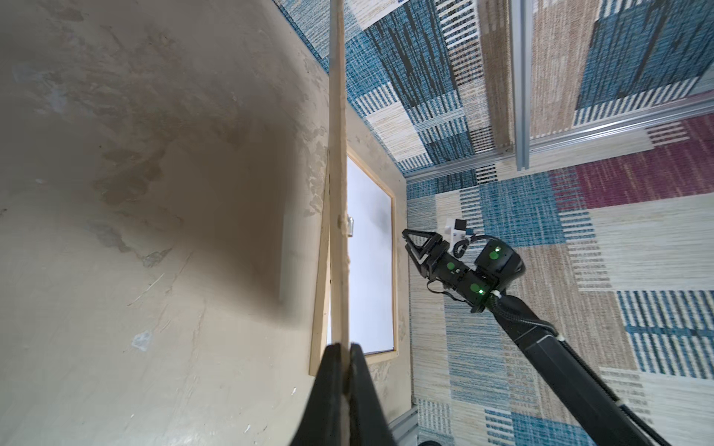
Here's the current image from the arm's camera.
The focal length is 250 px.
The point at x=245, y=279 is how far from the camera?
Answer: 32.7 cm.
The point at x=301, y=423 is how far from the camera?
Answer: 6.1 cm.
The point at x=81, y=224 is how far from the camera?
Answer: 20.9 cm.
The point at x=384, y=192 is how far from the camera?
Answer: 75.6 cm.
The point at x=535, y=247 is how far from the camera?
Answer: 70.6 cm.
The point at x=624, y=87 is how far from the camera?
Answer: 59.1 cm.
